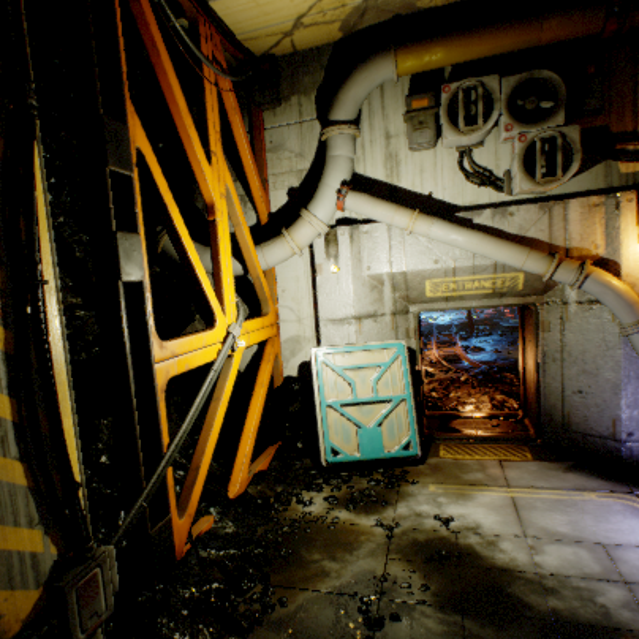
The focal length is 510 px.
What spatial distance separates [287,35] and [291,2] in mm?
967

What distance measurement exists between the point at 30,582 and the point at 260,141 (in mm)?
7879

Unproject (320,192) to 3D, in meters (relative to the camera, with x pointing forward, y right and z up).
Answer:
(8.58, -0.05, 2.09)

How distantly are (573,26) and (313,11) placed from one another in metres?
3.61

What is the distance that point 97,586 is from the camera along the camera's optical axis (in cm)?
375

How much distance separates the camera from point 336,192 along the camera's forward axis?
8571mm

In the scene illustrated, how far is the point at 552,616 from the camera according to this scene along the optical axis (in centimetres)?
474

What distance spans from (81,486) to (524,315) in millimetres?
8878

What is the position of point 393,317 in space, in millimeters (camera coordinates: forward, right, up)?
(9244, 1235, 19)

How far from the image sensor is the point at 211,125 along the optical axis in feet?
23.1

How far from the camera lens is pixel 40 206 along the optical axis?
365 centimetres

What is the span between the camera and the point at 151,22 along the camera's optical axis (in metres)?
5.57

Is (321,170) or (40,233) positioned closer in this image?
(40,233)

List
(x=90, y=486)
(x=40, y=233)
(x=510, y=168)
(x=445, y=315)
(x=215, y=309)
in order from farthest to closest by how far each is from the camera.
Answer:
(x=445, y=315), (x=510, y=168), (x=215, y=309), (x=90, y=486), (x=40, y=233)

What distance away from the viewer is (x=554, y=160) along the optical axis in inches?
318

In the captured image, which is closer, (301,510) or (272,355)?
(301,510)

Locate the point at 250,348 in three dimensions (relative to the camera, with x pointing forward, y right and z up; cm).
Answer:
(981, -140, -59)

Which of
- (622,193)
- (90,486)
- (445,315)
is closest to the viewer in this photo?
(90,486)

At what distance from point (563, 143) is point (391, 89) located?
2.80m

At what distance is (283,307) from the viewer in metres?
9.60

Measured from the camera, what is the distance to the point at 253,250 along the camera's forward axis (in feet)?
27.7

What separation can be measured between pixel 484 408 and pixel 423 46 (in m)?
7.19

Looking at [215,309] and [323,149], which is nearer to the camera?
[215,309]
